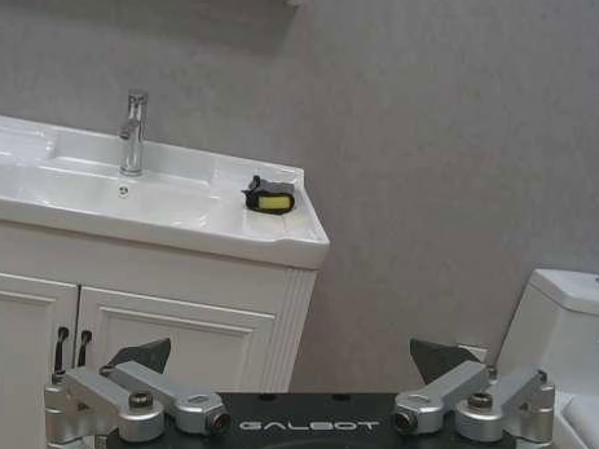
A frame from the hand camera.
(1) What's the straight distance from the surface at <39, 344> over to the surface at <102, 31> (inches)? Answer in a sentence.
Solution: The direct distance between the surface at <39, 344> and the surface at <102, 31> works out to 27.9 inches.
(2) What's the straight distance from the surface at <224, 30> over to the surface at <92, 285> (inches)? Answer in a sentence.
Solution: The direct distance between the surface at <224, 30> and the surface at <92, 285> works out to 26.3 inches.
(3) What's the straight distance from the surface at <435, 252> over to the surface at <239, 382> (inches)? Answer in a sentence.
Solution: The direct distance between the surface at <435, 252> and the surface at <239, 382> works out to 28.0 inches.
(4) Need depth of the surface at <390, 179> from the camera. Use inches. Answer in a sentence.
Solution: The surface at <390, 179> appears at a camera distance of 51.6 inches.
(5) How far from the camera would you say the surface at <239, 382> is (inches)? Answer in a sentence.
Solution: Looking through the camera, the surface at <239, 382> is about 35.4 inches away.
